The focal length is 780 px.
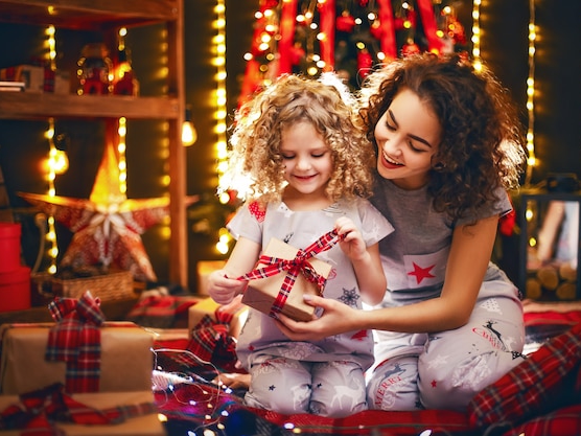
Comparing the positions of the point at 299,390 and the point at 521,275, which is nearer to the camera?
the point at 299,390

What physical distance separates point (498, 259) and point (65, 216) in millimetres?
2114

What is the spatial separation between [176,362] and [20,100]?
1.19m

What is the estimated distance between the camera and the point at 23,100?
2.80 m

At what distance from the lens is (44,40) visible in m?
3.49

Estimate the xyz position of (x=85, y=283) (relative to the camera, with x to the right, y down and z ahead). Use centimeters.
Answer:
(-80, 26, 307)

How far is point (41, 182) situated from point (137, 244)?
529 millimetres

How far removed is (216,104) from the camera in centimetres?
416

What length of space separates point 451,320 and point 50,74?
6.25 ft

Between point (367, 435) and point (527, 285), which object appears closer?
point (367, 435)

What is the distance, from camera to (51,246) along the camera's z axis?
11.7ft

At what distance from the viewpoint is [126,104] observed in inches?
123

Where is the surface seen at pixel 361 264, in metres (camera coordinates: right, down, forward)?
(0.17, 0.11, 1.85)

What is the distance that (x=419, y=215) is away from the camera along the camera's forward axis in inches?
79.8

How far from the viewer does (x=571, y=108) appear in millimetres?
4298

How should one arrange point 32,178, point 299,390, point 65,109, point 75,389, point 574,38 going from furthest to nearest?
1. point 574,38
2. point 32,178
3. point 65,109
4. point 299,390
5. point 75,389

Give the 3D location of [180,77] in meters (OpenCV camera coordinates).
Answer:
(-0.48, -0.61, 3.42)

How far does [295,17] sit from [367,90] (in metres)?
1.31

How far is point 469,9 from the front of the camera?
4269mm

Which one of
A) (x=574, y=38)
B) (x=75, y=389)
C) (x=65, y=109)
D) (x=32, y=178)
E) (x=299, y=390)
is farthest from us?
(x=574, y=38)

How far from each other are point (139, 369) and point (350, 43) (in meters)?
2.00

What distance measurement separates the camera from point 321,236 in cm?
185

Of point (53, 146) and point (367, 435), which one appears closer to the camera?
point (367, 435)
